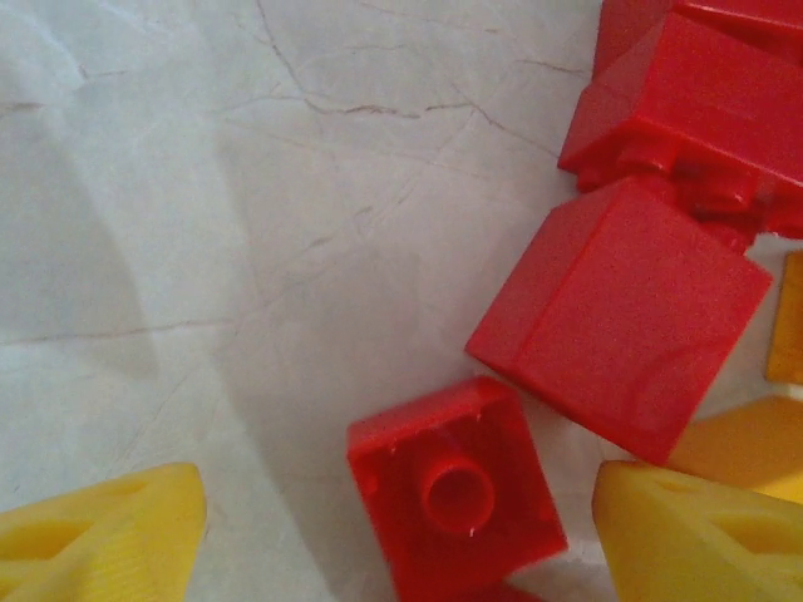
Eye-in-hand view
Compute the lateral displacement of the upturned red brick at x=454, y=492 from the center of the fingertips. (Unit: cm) 1.0 to the right
